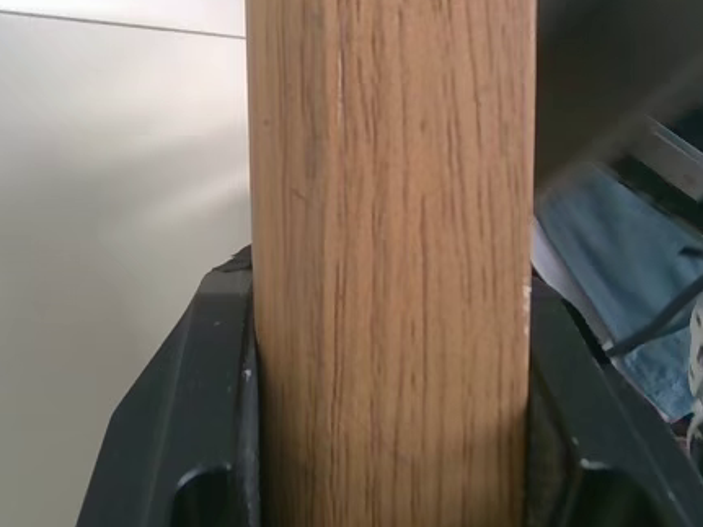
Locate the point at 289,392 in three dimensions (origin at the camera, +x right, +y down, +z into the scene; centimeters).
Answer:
(-0.6, 1.3, 6.6)

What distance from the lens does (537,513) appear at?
0.07m

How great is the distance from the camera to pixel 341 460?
6.5cm

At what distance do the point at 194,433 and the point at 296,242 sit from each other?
0.02 meters

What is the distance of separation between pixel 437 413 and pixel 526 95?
3.3 cm

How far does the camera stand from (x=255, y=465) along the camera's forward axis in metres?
0.07

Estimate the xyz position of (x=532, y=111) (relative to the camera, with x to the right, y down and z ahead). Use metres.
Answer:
(0.018, -0.015, 0.065)

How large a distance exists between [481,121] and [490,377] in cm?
2.6

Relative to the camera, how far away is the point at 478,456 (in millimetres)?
67

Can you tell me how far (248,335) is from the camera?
7.2cm

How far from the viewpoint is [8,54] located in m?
0.23

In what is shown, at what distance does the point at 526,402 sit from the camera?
0.221 ft

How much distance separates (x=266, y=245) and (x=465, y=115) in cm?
2.4

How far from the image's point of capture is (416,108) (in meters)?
0.06

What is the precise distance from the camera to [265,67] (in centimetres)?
6.5

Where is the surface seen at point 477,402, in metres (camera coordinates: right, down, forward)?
(0.012, 0.014, 0.066)
